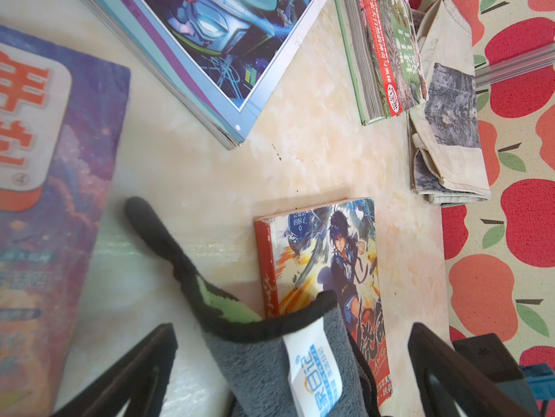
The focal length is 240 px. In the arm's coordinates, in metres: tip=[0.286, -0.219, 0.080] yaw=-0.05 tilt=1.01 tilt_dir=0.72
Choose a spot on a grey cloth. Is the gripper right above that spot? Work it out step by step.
Grey cloth: at (261, 390)
Spot straight below the gripper: (204, 303)
Gap right in the image ≈ 0.002 m
Gap up in the image ≈ -0.027 m
Image right, in the arm's axes = (cos(yaw), sin(yaw)) = (cos(-0.05), sin(-0.05)) = (0.999, -0.050)
Image up, in the arm's axes = (-sin(yaw), cos(yaw)) = (0.050, 0.999)
Move = gap right · image right + gap up · image up = 0.002 · (0.999, -0.050) + (-0.027) · (0.050, 0.999) = (0.001, -0.027) m
New position = tip + move = (0.286, -0.219) + (0.001, -0.027) = (0.287, -0.246) m
Distance to move = √(0.001² + (-0.027)²) = 0.027 m
Lined up (within 0.02 m)? 0.027 ≥ 0.02, so no
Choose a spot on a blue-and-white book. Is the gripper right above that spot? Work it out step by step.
Blue-and-white book: at (215, 37)
Spot straight below the gripper: (204, 303)
Gap right in the image ≈ -0.006 m (measured in the arm's xy plane; from this camera angle, the point appears right of the landing spot)
Gap up in the image ≈ 0.154 m
Image right, in the arm's axes = (cos(yaw), sin(yaw)) = (cos(-0.05), sin(-0.05)) = (0.999, -0.050)
Image up, in the arm's axes = (-sin(yaw), cos(yaw)) = (0.050, 0.999)
Move = gap right · image right + gap up · image up = -0.006 · (0.999, -0.050) + 0.154 · (0.050, 0.999) = (0.002, 0.154) m
New position = tip + move = (0.286, -0.219) + (0.002, 0.154) = (0.288, -0.065) m
Distance to move = √(0.002² + 0.154²) = 0.154 m
Lined up (within 0.02 m)? 0.154 ≥ 0.02, so no
